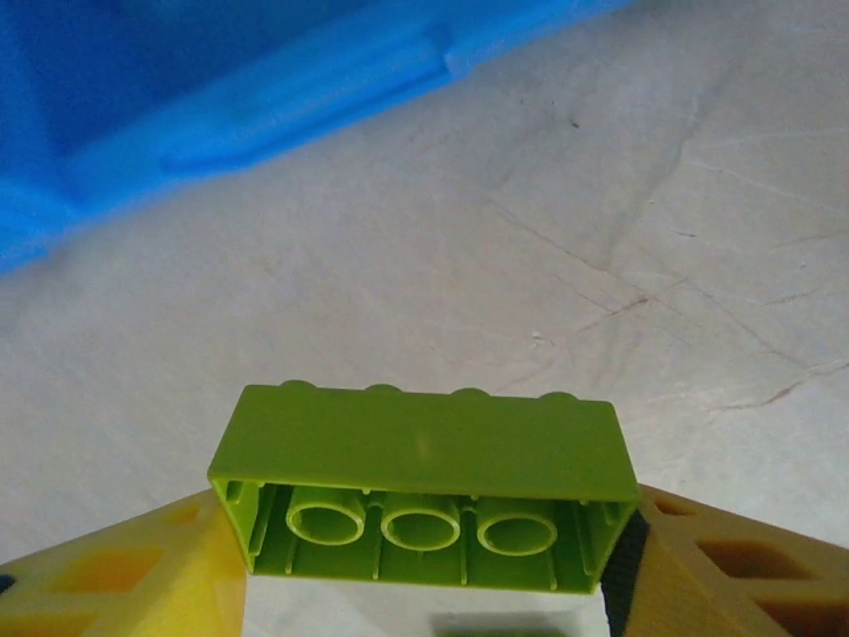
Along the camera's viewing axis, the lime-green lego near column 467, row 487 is 75 mm out.
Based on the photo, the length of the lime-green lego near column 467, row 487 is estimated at 63 mm.
